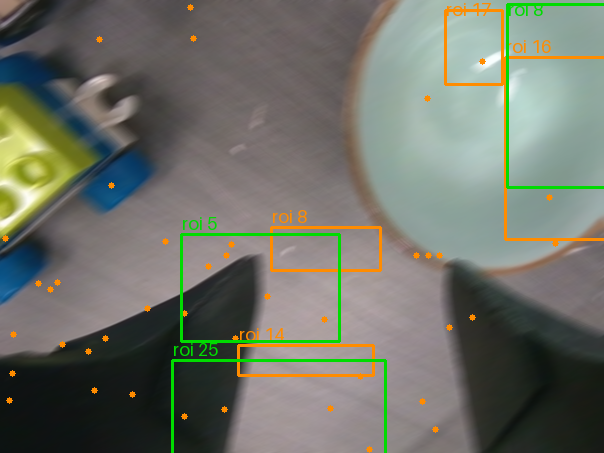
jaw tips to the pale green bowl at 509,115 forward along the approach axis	0.07 m
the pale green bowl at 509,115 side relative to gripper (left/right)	right
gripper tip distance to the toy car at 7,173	0.11 m
